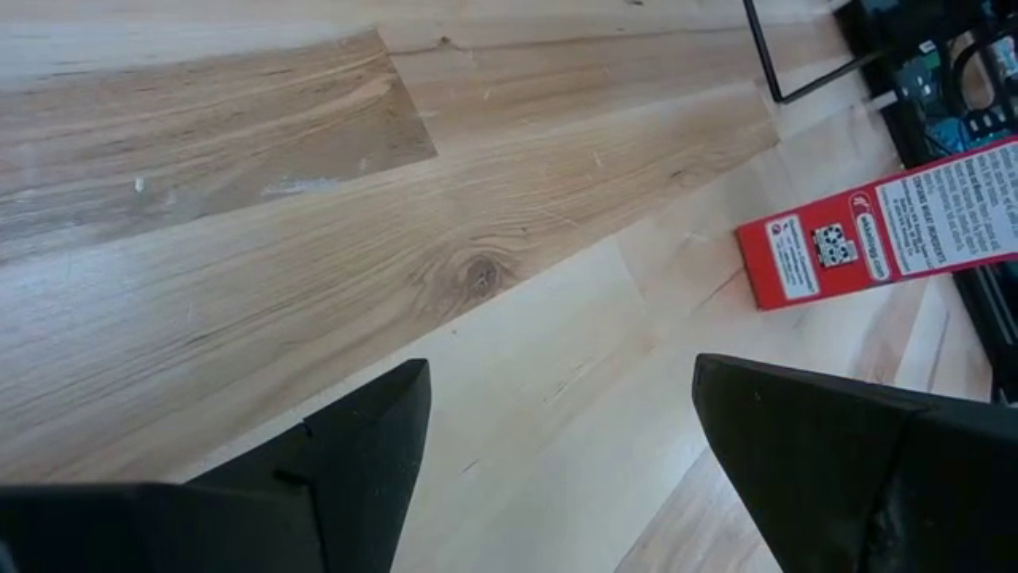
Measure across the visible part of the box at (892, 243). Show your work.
Physical size ≈ 4.0 cm
Edge pixels: (875, 181), (903, 279)
Apparent size = sqrt((903 - 875)^2 + (279 - 181)^2) = 102 px
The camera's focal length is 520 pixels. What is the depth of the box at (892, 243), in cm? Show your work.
Distance = focal length * physical size / apparent size = 520 * 4.0 / 102 = 20.4 cm
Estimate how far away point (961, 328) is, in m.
0.493
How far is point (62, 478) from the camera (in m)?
0.083
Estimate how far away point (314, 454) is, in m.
0.066
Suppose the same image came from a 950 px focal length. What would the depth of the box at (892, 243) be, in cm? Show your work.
Distance = focal length * physical size / apparent size = 950 * 4.0 / 102 = 37.3 cm
